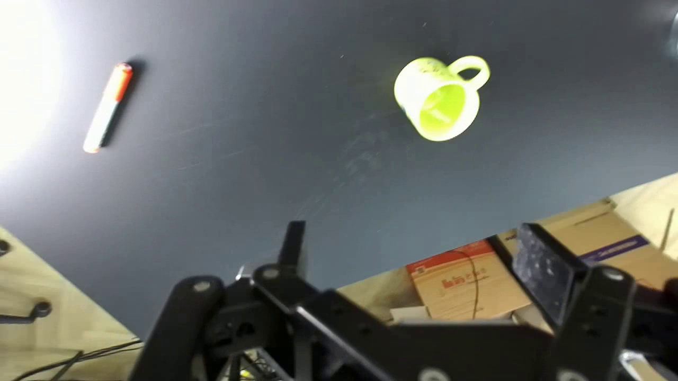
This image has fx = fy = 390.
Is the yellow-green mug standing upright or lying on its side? The mug is lying on its side.
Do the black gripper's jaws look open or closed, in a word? Open
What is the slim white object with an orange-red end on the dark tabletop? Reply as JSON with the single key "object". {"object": "marker"}
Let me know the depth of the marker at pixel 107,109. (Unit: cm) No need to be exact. 51
